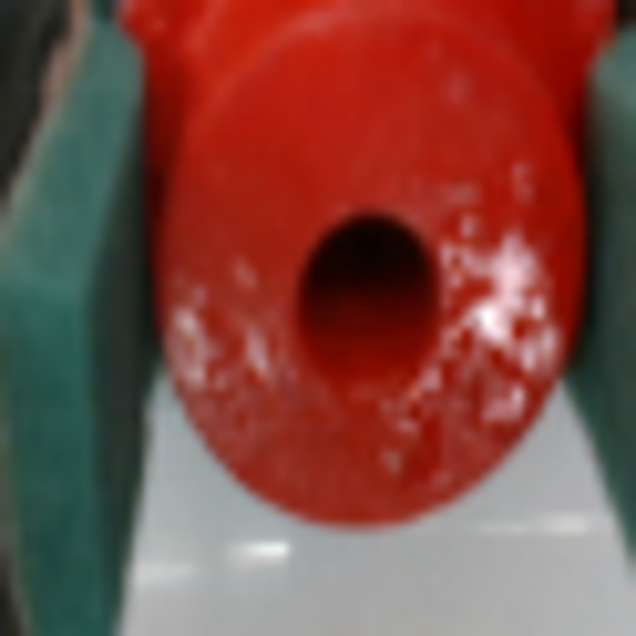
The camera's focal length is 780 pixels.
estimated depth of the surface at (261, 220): 0.087 meters.
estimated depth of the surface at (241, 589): 0.388 meters.
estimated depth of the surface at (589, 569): 0.401 meters.
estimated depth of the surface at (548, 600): 0.406 meters.
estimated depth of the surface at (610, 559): 0.401 meters.
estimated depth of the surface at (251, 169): 0.085 meters.
